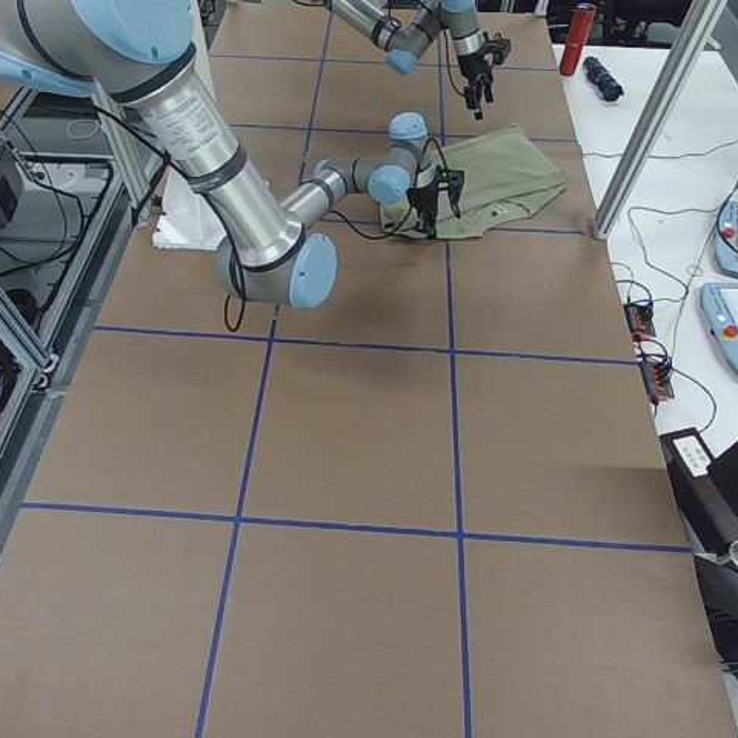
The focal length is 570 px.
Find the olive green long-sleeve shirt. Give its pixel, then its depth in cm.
(485, 182), 156.5 cm
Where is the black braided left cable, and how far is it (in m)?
(422, 163), 1.181 m
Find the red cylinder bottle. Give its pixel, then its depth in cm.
(581, 25), 195.1 cm
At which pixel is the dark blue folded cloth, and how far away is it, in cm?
(603, 79), 202.2 cm
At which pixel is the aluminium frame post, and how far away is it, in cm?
(700, 26), 101.8 cm
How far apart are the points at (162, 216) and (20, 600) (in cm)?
93.2
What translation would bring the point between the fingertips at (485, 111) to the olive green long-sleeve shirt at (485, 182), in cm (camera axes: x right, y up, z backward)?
-0.8, -20.8, 3.1
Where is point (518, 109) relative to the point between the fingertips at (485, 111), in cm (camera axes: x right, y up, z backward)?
15.3, 8.8, -19.0
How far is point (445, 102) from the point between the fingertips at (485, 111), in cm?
26.1
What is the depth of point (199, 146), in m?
0.699
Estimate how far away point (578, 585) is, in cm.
96.2
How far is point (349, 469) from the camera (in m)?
1.080
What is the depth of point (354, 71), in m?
1.921
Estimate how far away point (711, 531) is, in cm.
107.9
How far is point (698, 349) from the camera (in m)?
1.373
